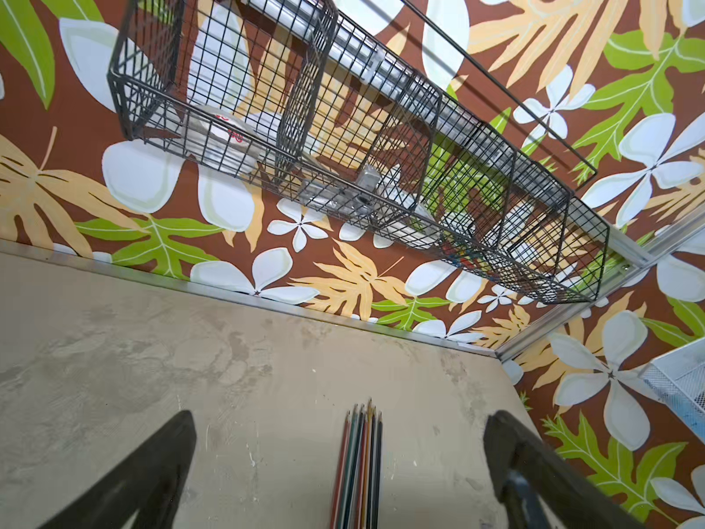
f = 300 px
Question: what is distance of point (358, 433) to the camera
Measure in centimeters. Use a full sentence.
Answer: The camera sees point (358, 433) at a depth of 45.9 cm.

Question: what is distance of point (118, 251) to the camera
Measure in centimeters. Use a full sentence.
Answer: The camera sees point (118, 251) at a depth of 43.4 cm.

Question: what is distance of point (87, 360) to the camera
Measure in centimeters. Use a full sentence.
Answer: The camera sees point (87, 360) at a depth of 33.5 cm.

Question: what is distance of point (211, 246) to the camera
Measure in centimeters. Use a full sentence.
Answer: The camera sees point (211, 246) at a depth of 46.0 cm.

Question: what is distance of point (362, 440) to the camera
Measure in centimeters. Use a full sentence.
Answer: The camera sees point (362, 440) at a depth of 45.5 cm.

